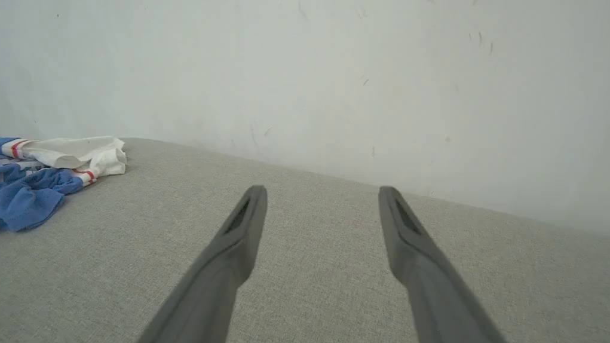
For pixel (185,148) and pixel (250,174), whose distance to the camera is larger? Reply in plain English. I think pixel (185,148).
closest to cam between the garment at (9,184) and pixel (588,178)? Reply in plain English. The garment at (9,184) is nearer.
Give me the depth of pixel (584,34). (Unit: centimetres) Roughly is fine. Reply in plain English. About 35 centimeters.
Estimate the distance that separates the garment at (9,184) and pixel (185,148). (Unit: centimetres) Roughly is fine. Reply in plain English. roughly 25 centimeters
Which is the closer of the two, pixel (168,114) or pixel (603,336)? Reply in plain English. The nearer one is pixel (603,336).
